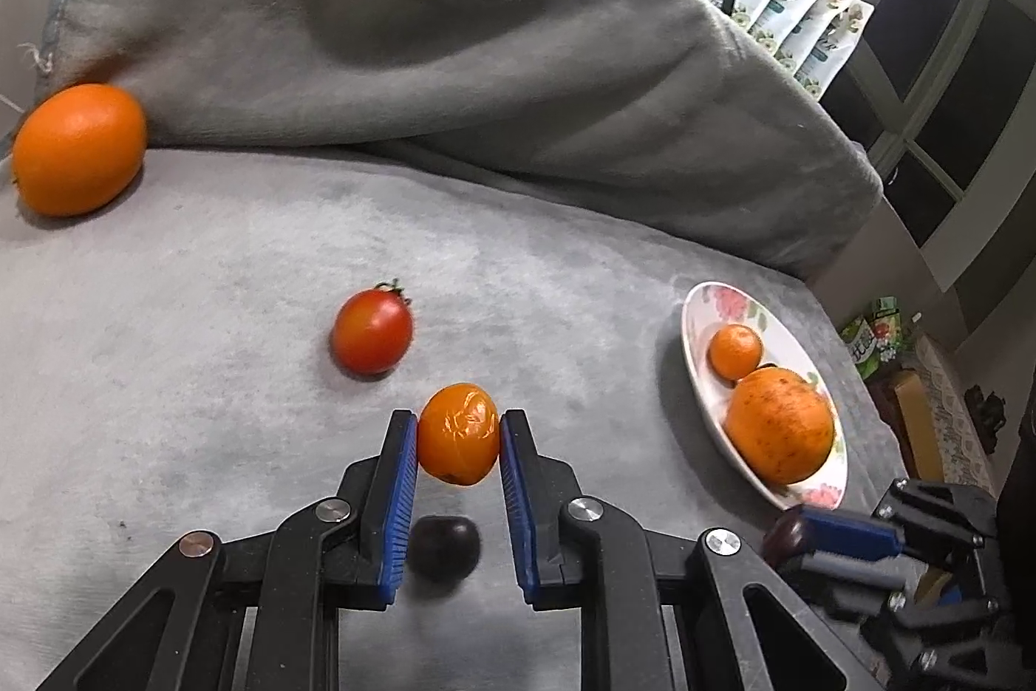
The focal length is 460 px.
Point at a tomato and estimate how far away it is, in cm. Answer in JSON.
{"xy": [375, 324], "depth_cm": 16.8}
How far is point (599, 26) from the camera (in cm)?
23.5
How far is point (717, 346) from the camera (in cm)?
25.9
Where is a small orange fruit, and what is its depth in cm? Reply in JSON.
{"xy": [457, 424], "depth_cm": 11.7}
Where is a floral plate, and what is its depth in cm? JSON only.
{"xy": [711, 304], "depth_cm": 27.9}
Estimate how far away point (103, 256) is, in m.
0.156
